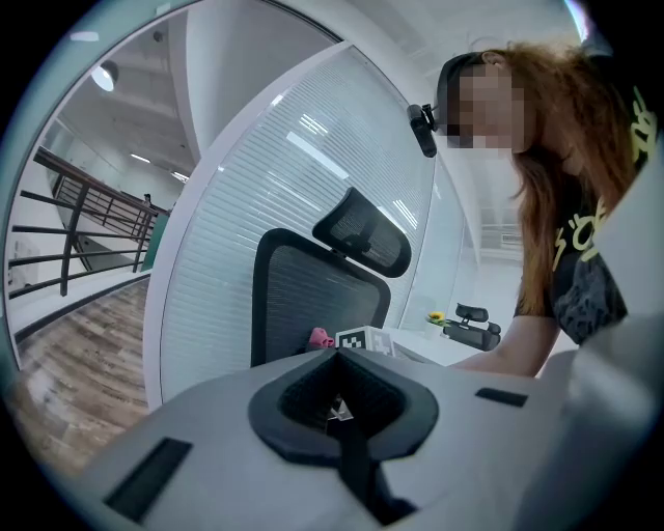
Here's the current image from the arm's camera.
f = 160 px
From this vantage point, how far off is the cloth near column 320, row 337? In centimetres, please. Return JSON. -> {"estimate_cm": 36.2}
What's the camera-distance offset of the spot at column 399, row 158 beyond the spot at column 226, row 193? In centimetres, please. Return JSON. -> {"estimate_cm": 43.0}
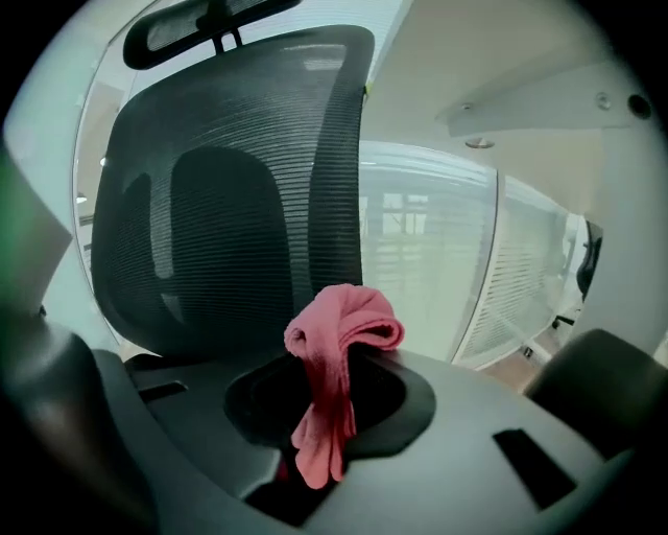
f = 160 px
From this vantage point, how far off is the crumpled pink cloth near column 339, row 344? In centimetres, please. Return JSON. -> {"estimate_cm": 8.3}
